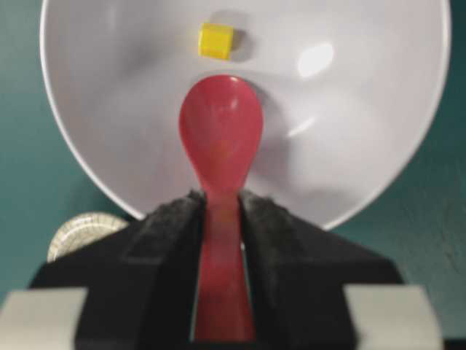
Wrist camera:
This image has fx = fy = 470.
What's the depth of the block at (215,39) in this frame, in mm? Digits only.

224

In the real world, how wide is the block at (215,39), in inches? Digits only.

0.6

